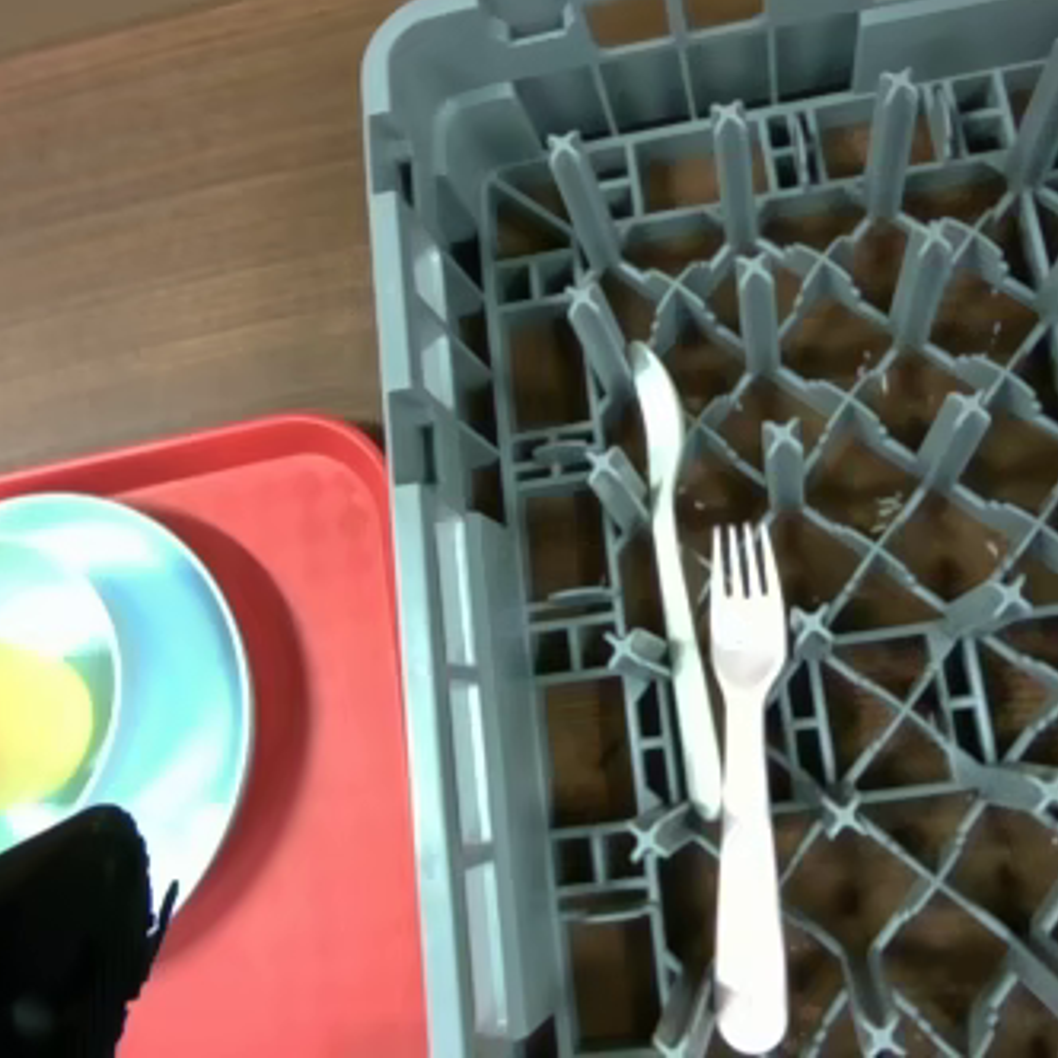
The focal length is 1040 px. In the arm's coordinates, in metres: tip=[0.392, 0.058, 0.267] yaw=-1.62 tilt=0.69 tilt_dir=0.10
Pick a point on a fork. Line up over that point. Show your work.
Fork: pixel (740, 772)
Where the gripper would land: (736, 782)
Offset right in the picture: about 0.001 m
Offset up in the picture: about 0.003 m
Picture right, in the arm's axes = (cos(yaw), sin(yaw)) = (cos(-1.62), sin(-1.62)) = (-0.049, -0.999)
Picture up, in the arm's axes = (-sin(yaw), cos(yaw)) = (0.999, -0.049)
Move = offset right * picture right + offset up * picture up = 0.001 * (-0.049, -0.999) + 0.003 * (0.999, -0.049) = (0.003, -0.001) m
New position = tip + move = (0.392, 0.058) + (0.003, -0.001) = (0.395, 0.057) m
Length of the move = sqrt(0.003^2 + (-0.001)^2) = 0.003 m
Lined up before the move (within 0.02 m)? 0.003 < 0.02, so yes
